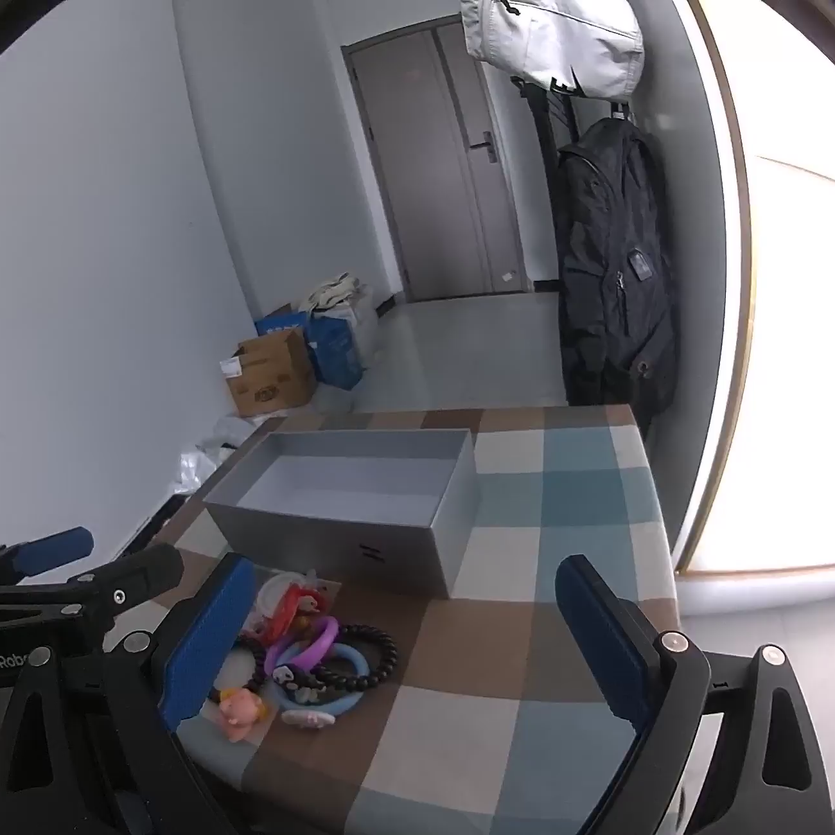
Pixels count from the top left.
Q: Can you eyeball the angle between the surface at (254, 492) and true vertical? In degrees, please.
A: Approximately 3 degrees.
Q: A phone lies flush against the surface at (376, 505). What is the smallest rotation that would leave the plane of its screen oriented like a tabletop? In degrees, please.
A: Approximately 2 degrees.
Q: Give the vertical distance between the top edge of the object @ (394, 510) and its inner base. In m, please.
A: Approximately 0.059 meters.
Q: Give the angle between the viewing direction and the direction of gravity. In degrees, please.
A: Approximately 62 degrees.
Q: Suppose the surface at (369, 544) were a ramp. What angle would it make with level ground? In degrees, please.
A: Approximately 89 degrees.
